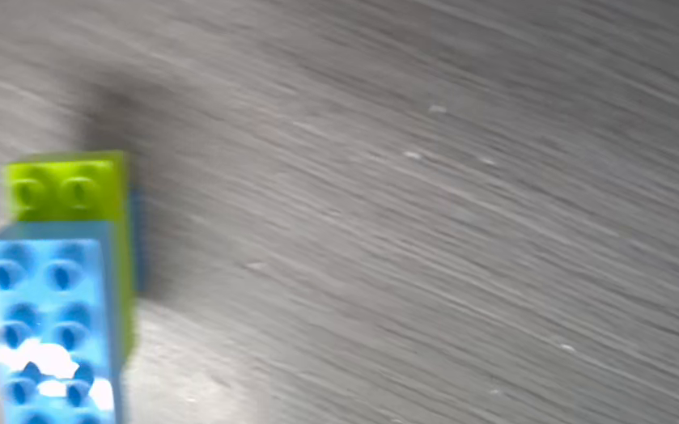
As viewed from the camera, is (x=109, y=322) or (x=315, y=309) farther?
(x=315, y=309)

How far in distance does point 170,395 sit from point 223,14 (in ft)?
0.429

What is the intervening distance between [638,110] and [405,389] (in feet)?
0.343

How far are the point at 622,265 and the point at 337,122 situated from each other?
96mm

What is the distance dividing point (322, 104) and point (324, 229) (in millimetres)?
38

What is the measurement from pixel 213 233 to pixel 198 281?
0.018 m

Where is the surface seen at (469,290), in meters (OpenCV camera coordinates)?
(0.039, 0.025, 0.201)

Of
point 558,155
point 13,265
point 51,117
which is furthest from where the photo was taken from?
point 558,155

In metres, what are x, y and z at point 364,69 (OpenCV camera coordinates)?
(0.005, -0.041, 0.181)

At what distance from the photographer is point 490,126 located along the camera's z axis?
0.189 metres

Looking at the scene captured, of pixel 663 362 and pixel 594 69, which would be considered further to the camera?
pixel 663 362

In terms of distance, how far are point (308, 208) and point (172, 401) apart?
0.288 feet

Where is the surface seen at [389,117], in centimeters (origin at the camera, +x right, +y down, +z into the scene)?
(1.3, -2.7, 18.5)

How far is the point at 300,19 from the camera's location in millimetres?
175

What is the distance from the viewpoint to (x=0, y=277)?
0.396 ft

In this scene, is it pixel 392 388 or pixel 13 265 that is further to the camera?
pixel 392 388

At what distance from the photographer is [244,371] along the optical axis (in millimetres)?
200

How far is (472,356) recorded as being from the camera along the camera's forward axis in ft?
0.676

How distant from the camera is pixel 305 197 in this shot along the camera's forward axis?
18.8 centimetres

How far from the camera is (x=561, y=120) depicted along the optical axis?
0.191m

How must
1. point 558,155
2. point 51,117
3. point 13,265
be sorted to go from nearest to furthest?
point 13,265
point 51,117
point 558,155

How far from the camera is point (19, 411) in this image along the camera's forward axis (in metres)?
0.133

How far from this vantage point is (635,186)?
0.648 ft
